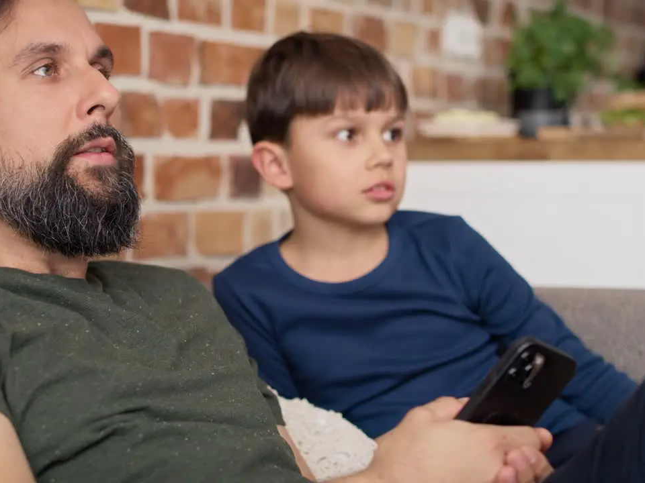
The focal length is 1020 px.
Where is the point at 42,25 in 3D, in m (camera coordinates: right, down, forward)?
(-0.31, -0.24, 1.14)

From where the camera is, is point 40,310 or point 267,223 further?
point 267,223

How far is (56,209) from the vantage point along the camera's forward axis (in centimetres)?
109

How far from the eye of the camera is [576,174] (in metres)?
2.29

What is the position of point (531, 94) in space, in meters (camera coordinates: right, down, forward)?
(0.58, -0.41, 2.81)

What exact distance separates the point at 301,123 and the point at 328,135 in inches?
2.1

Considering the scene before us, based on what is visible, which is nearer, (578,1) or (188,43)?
(188,43)

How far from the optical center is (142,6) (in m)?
1.77

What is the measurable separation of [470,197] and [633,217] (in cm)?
38

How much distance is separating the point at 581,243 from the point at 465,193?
0.96 feet

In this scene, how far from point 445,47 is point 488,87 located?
32 centimetres

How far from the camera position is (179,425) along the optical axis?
101 cm

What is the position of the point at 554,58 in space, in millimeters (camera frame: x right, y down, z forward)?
(635, -501, 2777)

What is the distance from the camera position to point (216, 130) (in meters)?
1.96

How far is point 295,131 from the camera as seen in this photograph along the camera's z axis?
163 cm

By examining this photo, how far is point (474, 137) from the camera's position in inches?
95.3

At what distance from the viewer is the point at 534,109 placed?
2.80m

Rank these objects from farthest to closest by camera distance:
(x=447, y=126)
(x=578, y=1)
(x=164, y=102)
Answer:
(x=578, y=1) → (x=447, y=126) → (x=164, y=102)

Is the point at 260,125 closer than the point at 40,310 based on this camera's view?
No

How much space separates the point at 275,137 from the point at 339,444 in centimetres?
56

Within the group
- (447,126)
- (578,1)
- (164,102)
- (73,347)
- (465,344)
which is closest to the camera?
(73,347)

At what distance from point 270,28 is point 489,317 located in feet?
2.79

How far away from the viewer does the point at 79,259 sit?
1.16 metres
